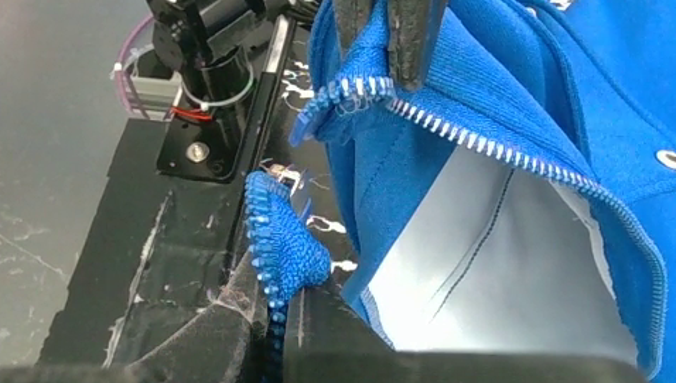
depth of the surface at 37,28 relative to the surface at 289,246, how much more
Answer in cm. about 51.9 cm
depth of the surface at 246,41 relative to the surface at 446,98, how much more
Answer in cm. about 46.6 cm
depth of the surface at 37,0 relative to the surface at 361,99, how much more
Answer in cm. about 53.3 cm
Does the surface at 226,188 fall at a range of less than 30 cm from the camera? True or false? false
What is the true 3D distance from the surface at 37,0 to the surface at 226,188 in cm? about 33.5 cm
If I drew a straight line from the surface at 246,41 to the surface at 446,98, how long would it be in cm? about 49.6 cm
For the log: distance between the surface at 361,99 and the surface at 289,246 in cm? about 3.3 cm
